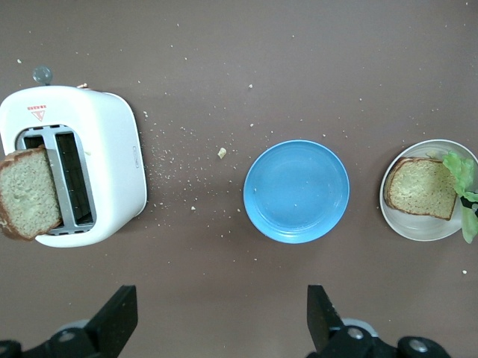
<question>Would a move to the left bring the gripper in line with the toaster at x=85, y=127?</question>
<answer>yes</answer>
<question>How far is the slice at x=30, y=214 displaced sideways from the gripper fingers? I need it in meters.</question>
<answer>left: 0.251 m</answer>
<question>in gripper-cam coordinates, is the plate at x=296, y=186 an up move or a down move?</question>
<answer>up</answer>
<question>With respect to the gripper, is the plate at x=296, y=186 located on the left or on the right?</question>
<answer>right</answer>
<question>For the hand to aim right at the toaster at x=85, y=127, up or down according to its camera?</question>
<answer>up</answer>
